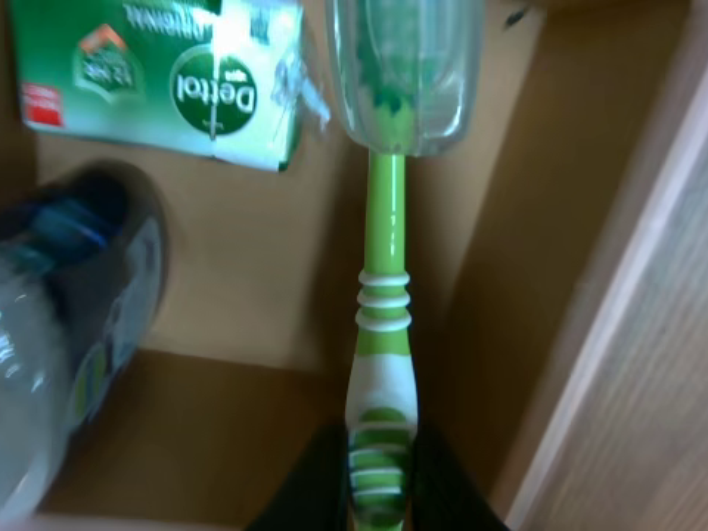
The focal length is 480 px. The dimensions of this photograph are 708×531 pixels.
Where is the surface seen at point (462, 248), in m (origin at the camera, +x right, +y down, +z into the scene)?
(0.050, -0.008, 0.219)

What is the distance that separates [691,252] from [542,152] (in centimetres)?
11.8

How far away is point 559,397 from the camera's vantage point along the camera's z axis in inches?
5.43

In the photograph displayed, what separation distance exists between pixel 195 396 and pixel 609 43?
20.8 centimetres

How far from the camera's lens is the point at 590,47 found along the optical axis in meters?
0.16

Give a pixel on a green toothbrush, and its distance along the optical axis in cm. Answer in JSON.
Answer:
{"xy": [385, 266], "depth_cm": 8.3}

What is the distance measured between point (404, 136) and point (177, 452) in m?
0.16

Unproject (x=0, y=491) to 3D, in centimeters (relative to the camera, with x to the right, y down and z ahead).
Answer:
(-7.5, 4.9, 10.6)

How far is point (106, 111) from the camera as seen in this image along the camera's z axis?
0.516 ft

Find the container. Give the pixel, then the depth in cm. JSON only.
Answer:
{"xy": [537, 168], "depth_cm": 17.9}

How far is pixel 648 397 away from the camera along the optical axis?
0.26m

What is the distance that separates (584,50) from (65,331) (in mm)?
182

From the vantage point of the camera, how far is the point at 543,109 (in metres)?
0.18

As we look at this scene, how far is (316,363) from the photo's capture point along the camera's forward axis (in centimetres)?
23.8

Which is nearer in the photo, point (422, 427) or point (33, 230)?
point (422, 427)

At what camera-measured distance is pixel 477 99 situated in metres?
0.19

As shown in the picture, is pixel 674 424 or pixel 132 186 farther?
pixel 674 424

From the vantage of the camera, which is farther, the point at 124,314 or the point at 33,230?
the point at 124,314

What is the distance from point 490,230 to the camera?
206mm
